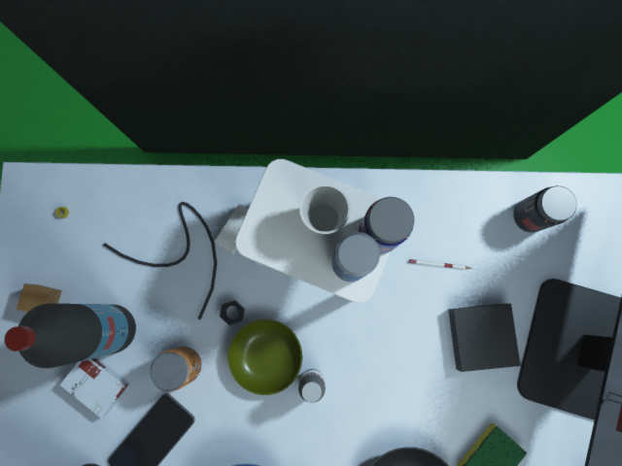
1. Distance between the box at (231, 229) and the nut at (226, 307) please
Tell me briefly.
Close to 138 mm.
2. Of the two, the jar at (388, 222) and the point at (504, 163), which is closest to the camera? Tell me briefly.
The jar at (388, 222), it seems.
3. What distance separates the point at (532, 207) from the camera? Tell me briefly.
The camera is 899 mm from the point at (532, 207).
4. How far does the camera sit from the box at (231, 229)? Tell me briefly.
Its depth is about 966 mm.
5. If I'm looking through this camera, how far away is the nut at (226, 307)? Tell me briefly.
951 mm, roughly.
